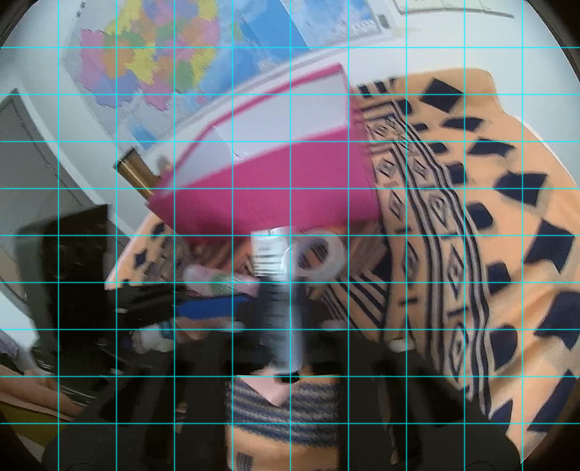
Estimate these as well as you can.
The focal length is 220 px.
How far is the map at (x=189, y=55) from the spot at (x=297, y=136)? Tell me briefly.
Just about 31.2 centimetres.
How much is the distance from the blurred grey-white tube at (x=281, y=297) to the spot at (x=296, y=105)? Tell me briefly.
About 34.9 centimetres apart.
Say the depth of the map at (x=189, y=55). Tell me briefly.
Maybe 34.6 centimetres.
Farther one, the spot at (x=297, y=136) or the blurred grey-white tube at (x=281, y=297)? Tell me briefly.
The spot at (x=297, y=136) is the more distant one.
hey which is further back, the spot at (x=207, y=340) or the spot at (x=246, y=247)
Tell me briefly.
Farther: the spot at (x=246, y=247)
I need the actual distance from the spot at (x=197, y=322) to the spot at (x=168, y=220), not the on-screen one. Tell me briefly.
roughly 16.8 centimetres
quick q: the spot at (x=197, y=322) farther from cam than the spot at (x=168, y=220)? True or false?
False
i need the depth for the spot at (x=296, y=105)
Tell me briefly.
Maybe 35.3 centimetres.
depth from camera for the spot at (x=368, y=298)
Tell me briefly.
16.1 centimetres, roughly.
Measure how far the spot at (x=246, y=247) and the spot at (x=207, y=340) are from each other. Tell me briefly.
Around 21.0 centimetres.
